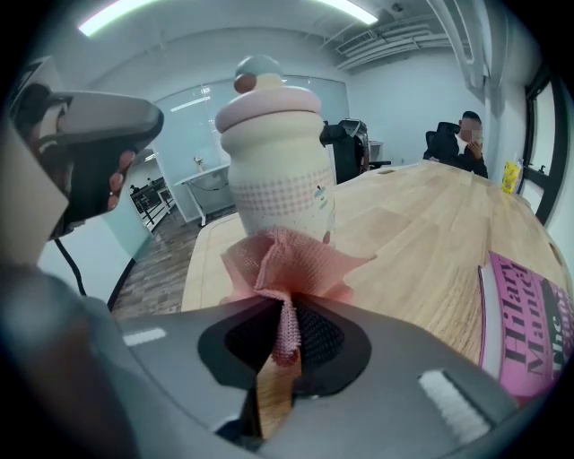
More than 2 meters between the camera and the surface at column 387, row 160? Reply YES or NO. YES
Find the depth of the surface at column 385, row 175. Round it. 0.4 meters
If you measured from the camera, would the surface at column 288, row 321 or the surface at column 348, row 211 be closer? the surface at column 288, row 321
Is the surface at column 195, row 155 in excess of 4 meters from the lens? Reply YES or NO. NO
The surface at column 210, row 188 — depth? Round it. 2.2 meters
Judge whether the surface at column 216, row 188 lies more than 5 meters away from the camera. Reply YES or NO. NO
